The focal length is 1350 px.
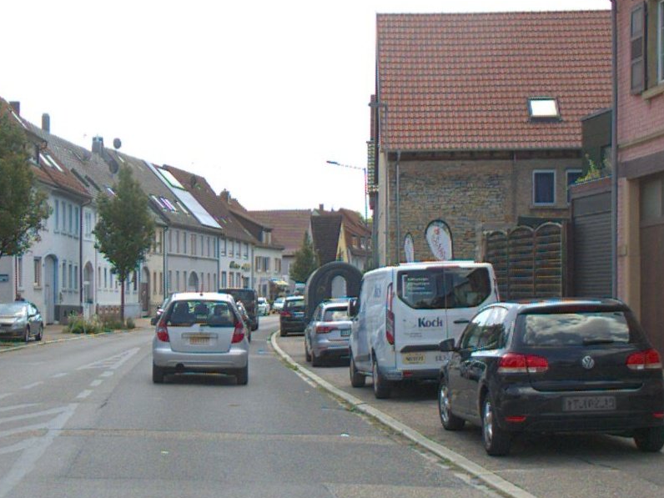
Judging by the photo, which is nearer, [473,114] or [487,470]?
[487,470]

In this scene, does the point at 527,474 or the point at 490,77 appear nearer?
the point at 527,474

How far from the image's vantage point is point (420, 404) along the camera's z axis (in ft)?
65.7

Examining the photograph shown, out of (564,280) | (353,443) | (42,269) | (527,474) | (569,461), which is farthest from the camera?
(42,269)

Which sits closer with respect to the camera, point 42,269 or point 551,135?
point 551,135

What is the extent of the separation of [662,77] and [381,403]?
8413 millimetres

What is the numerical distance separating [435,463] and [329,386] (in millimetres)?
11620

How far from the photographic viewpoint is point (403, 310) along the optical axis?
20.4m

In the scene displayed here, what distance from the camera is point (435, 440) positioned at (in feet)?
50.8

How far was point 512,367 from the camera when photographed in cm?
1327

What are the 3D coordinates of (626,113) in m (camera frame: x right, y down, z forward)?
(5.50, -2.41, 26.06)

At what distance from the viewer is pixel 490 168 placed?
5496cm

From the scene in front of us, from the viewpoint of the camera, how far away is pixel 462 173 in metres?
55.0

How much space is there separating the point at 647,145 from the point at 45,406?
12.1 m

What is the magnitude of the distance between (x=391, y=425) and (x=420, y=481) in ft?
17.2

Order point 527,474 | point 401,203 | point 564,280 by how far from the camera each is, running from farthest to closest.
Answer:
point 401,203 → point 564,280 → point 527,474

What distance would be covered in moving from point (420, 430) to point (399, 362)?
3974mm

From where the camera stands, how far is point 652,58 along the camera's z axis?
24791 mm

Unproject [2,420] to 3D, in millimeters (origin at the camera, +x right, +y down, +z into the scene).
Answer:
(-4248, 2103, 17005)

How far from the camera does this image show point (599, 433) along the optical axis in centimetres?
1320

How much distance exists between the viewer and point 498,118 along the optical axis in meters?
55.8

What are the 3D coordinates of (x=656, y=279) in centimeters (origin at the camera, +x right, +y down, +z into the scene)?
(586, 53, 2519)

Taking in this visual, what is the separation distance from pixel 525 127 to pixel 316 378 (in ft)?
99.5
